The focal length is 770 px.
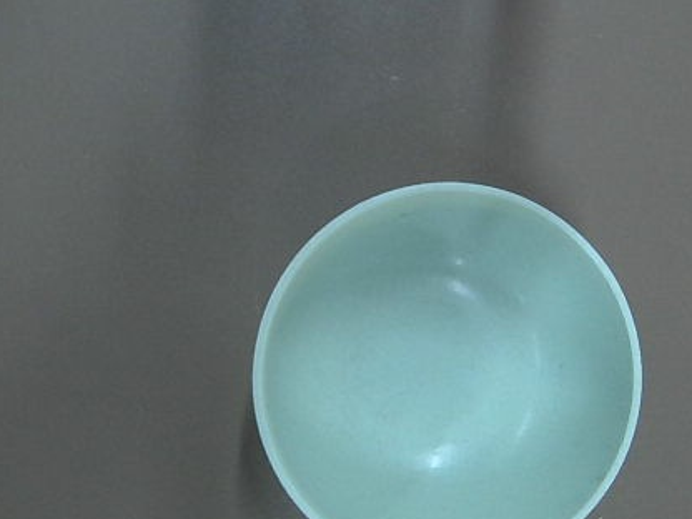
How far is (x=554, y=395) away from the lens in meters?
0.301

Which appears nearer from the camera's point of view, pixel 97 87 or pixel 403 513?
pixel 403 513

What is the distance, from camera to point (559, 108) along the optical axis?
0.330 meters

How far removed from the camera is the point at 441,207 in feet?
0.915

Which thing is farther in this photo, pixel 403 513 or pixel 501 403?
pixel 501 403

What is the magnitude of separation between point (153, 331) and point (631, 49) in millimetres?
234

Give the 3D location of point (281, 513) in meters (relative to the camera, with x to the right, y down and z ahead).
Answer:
(-0.026, 0.104, 0.312)

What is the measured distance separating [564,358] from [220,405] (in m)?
0.139

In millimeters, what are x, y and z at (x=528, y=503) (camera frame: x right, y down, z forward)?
(67, 90, 281)

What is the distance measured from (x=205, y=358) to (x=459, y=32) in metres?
0.173

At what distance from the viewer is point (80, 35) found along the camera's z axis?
0.315 meters

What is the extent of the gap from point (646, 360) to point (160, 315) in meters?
0.205

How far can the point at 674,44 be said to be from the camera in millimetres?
336

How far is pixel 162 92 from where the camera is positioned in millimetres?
317

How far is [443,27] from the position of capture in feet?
1.076

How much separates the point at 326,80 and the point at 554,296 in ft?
0.419

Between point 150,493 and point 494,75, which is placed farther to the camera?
point 494,75

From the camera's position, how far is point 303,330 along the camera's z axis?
29.7cm

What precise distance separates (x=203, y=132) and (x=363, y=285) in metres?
0.091

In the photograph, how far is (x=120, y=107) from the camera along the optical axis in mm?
315

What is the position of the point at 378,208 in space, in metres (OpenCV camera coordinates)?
(0.011, -0.018, 0.268)
